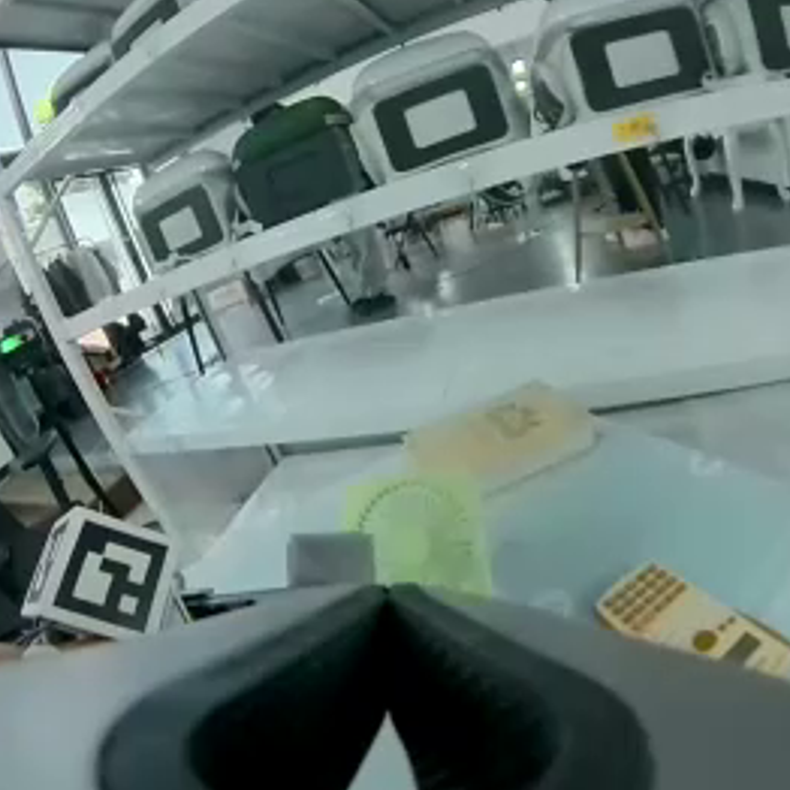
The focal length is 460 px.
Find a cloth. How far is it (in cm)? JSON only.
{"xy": [333, 559], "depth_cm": 34.7}
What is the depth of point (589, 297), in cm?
113.7
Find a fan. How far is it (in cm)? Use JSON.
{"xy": [423, 526], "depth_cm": 40.3}
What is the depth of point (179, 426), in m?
1.193
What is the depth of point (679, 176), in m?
3.548
